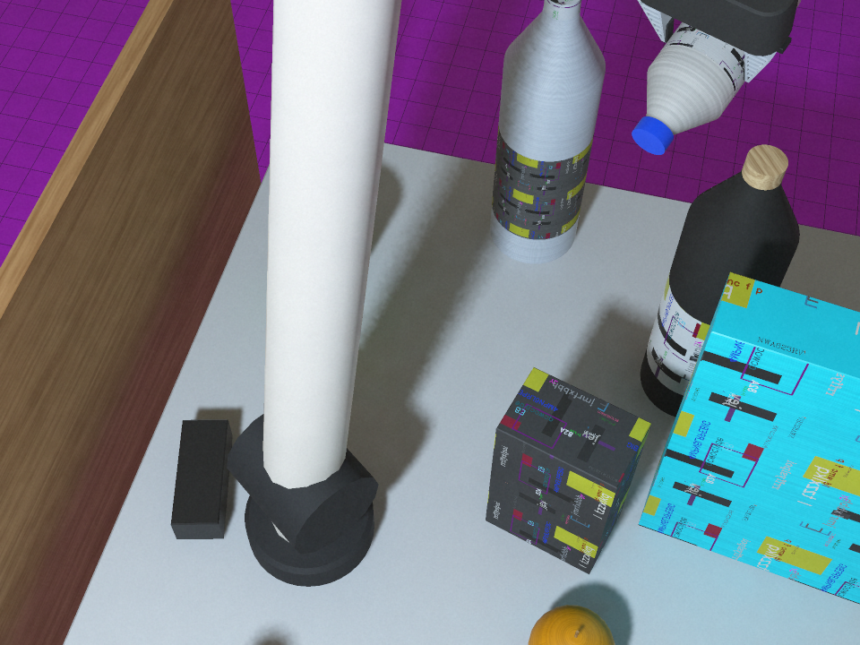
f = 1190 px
How far away from the viewer does the surface at (248,203) sit? 138.9 cm.
How far away from the viewer does the box located at (563,468) sit? 89.8 cm.
How far away from the viewer does the bottle located at (546,133) sit? 104.1 cm.
